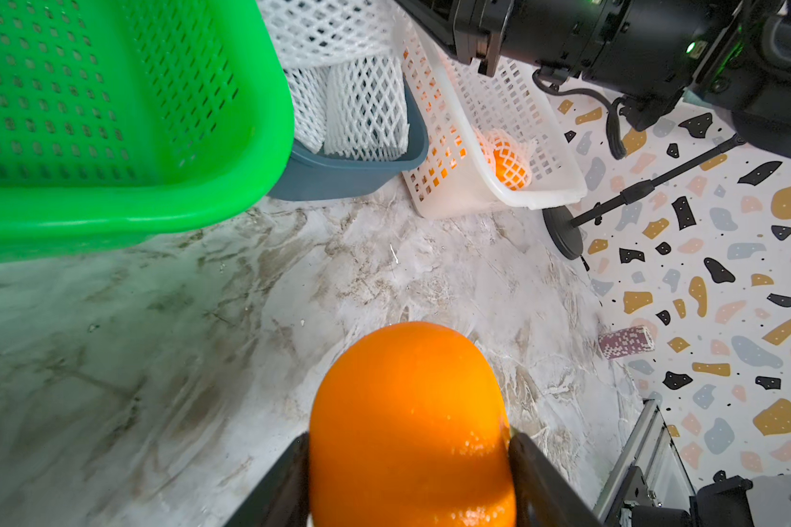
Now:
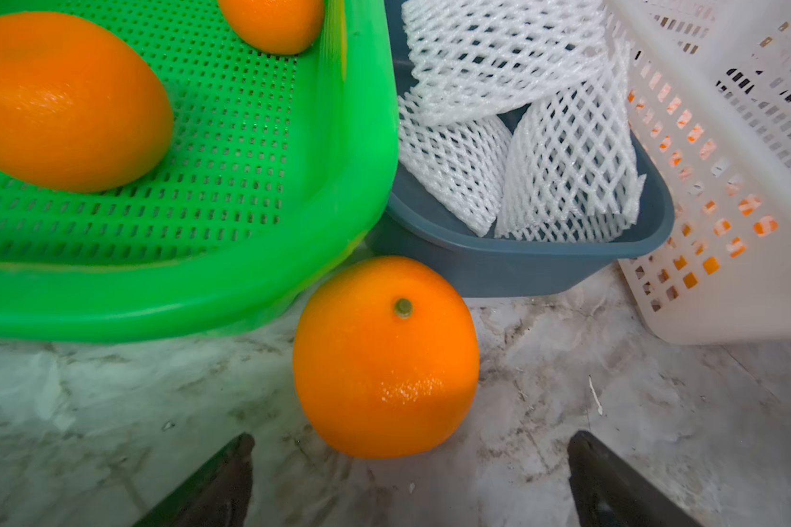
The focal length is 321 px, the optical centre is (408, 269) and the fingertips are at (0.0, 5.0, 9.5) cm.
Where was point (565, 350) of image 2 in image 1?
[376, 230]
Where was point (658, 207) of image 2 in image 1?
[420, 138]
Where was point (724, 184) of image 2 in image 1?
[449, 126]
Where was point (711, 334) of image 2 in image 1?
[445, 212]
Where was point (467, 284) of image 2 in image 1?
[313, 191]
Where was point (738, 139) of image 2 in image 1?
[453, 102]
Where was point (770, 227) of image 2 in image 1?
[465, 153]
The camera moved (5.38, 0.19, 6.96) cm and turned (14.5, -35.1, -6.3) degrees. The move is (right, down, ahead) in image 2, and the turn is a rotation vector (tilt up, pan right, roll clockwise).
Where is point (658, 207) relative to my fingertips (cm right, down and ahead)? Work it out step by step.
In image 1: (420, 138)
Lens distortion: small, but non-square pixels can throw off triangulation
Depth ≈ 14.9 cm
Right of the camera ≈ 11.6 cm
Down from the camera ≈ -2.7 cm
From the fingertips = (right, down, depth) − fingertips = (11.6, -2.7, 14.9) − (0.0, 5.0, 9.5) = (11.6, -7.7, 5.4) cm
Between the fingers? no
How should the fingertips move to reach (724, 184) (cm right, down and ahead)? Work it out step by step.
In image 1: (449, 126)
Lens distortion: small, but non-square pixels can throw off triangulation
Depth ≈ 13.4 cm
Right of the camera = (x − centre x) × depth / focal length = (724 − 408) × 13.4 / 321 = 13.2 cm
Down from the camera = (y − centre y) × depth / focal length = (184 − 269) × 13.4 / 321 = -3.5 cm
From the fingertips = (right, down, depth) − fingertips = (13.2, -3.5, 13.4) − (0.0, 5.0, 9.5) = (13.2, -8.5, 3.9) cm
Between the fingers? no
